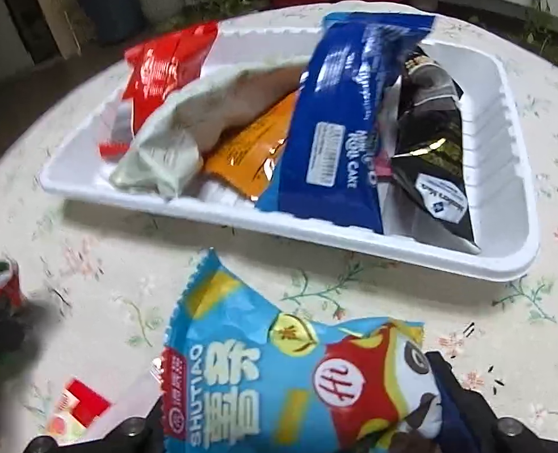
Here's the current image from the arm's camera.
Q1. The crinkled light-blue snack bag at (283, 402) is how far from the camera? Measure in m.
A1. 0.067 meters

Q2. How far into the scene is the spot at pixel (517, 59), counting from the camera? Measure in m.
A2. 0.255 meters

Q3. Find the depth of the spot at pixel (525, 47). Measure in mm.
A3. 1166 millimeters

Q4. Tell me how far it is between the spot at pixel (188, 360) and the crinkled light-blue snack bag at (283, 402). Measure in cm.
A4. 2.3 centimeters

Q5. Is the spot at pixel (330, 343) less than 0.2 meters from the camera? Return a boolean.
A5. true

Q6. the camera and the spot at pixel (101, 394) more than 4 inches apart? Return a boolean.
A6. true

